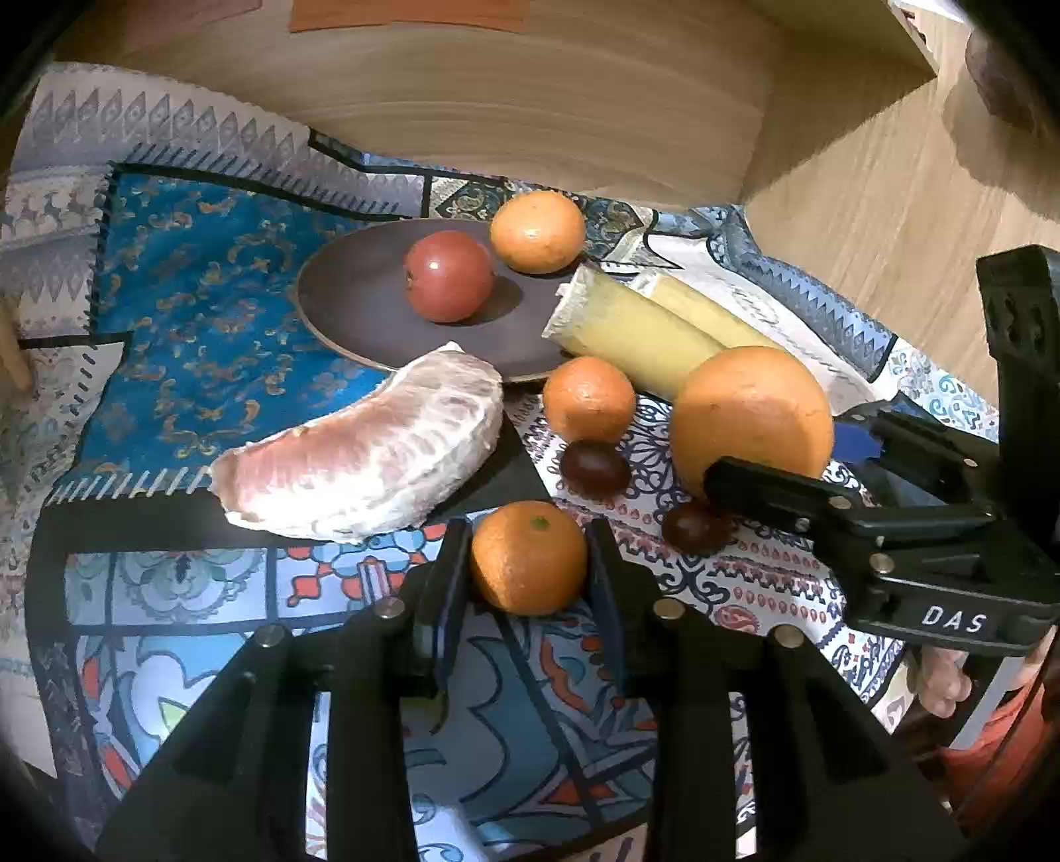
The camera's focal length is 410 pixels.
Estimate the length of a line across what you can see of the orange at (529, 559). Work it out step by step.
Real span ≈ 3.1 cm
Opposite edges: (529, 500), (529, 615)
Span in the image = 615 − 500 = 115 px
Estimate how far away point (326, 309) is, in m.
0.187
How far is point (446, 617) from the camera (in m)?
0.077
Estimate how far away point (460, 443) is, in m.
0.121
